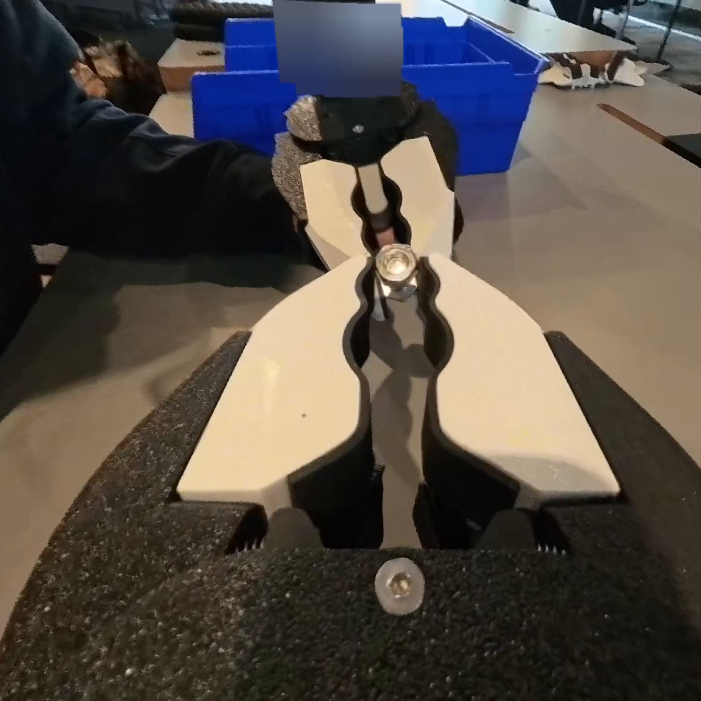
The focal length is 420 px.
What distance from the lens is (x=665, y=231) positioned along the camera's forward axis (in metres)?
0.306

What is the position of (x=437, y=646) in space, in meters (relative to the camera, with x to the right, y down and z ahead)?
(0.010, 0.030, 0.047)

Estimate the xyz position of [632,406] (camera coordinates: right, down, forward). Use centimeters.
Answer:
(5.1, 1.0, 7.2)

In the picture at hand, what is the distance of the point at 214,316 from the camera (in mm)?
278

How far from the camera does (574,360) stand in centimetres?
8.1

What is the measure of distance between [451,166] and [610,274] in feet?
0.563

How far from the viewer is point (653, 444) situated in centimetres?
6.6

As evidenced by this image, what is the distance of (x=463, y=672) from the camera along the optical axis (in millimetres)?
46

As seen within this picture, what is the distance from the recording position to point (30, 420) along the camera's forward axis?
0.238 m

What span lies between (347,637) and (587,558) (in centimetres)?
3.1

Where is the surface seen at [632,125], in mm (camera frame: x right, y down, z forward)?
(352, -281, 451)

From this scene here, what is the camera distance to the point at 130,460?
7.4cm

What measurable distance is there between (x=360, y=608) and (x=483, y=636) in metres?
0.013

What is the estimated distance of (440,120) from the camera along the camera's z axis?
19.9cm

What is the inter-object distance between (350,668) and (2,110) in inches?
14.04

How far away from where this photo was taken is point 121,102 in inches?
38.49

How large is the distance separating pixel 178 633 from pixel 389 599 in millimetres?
23

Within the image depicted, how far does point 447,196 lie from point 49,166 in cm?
28.2
